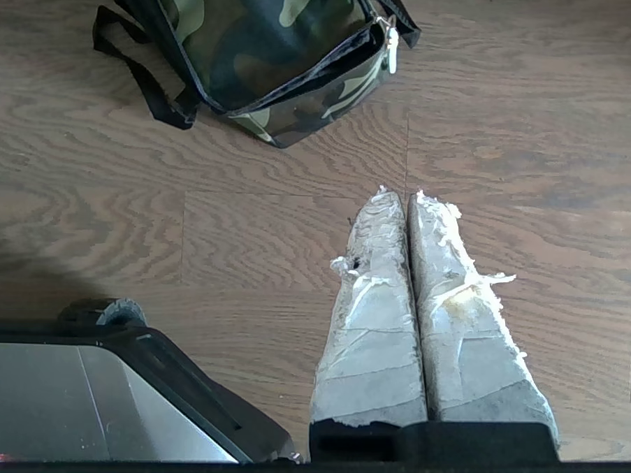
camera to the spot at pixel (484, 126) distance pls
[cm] 58.8 centimetres.
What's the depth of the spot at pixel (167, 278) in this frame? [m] 0.644 metres.
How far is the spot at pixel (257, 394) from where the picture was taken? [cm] 62.9 centimetres.
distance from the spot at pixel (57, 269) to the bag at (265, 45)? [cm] 43.8 centimetres.
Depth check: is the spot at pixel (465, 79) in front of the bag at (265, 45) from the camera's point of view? No.
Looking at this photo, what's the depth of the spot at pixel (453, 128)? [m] 0.593 metres.
